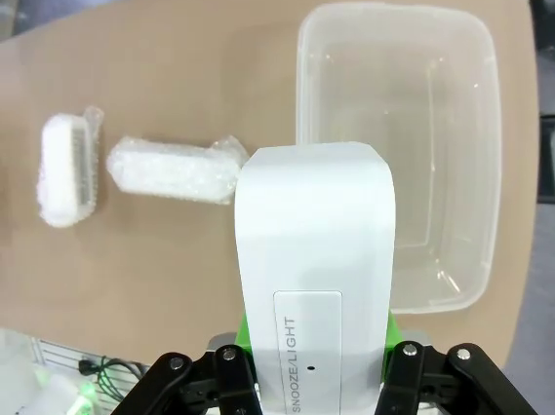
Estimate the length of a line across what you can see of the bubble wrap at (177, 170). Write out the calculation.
Physical size ≈ 6.3 cm
Edge pixels: (177, 144), (177, 198)
Size in pixels = 198 - 144 = 54 px
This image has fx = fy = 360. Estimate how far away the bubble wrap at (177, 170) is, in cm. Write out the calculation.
Depth = focal length × physical size / size in pixels = 360 × 6.3 / 54 = 42.0 cm
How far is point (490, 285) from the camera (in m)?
0.470
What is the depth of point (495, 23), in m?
0.401
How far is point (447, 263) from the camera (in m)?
0.443
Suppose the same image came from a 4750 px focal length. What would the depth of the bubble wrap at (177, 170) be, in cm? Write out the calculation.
Depth = focal length × physical size / size in pixels = 4750 × 6.3 / 54 = 554.2 cm
